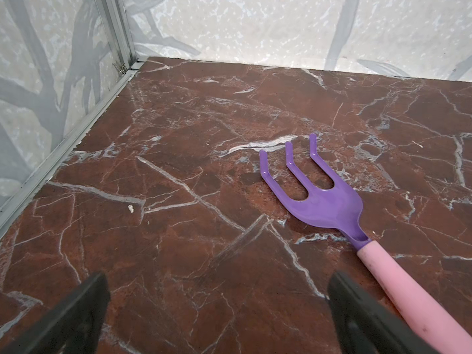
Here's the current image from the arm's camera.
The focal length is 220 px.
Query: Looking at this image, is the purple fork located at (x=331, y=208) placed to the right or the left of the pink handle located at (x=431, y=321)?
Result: Left
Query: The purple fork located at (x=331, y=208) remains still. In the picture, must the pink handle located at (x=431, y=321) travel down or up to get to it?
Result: Up
